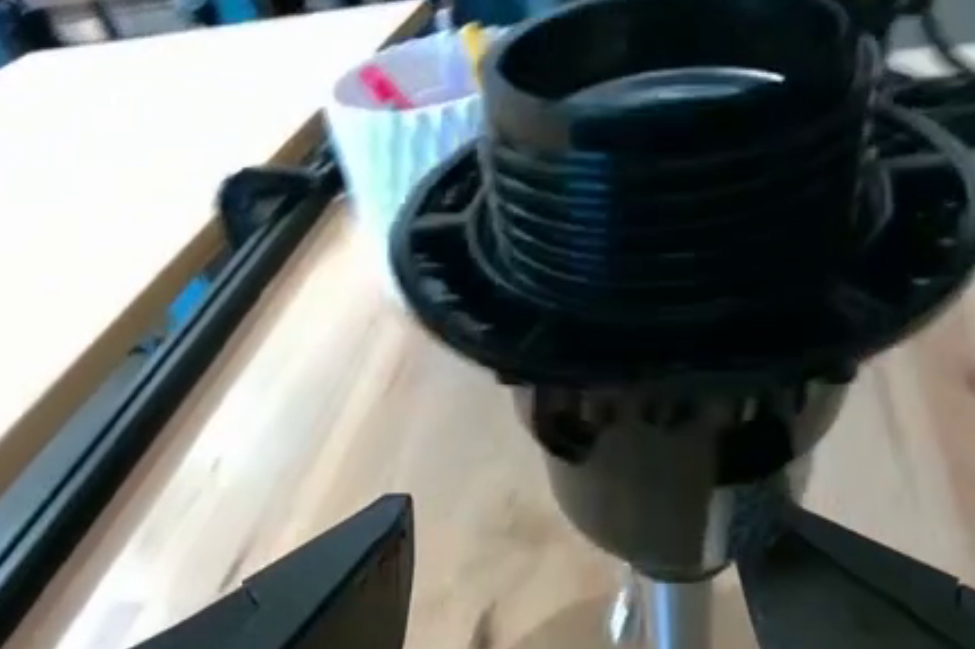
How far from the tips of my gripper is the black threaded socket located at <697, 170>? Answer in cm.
5.9 cm
